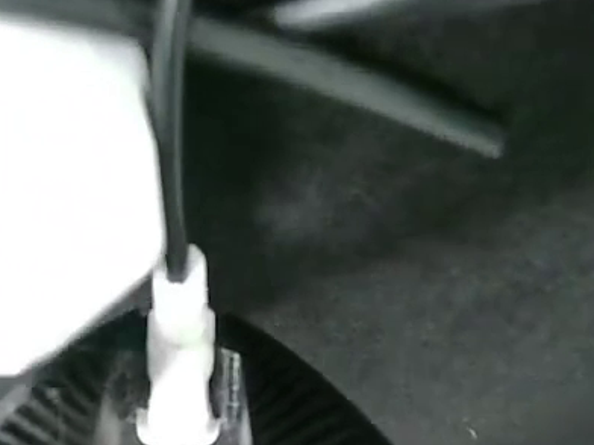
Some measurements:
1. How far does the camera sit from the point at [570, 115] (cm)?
~9.9 centimetres
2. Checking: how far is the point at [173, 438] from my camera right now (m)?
~0.120 metres
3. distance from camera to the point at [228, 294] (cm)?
~12.1 centimetres
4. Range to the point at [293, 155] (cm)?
~10.0 centimetres
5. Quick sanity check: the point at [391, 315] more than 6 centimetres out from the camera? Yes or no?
Yes
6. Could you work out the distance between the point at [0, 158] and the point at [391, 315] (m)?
~0.085 metres
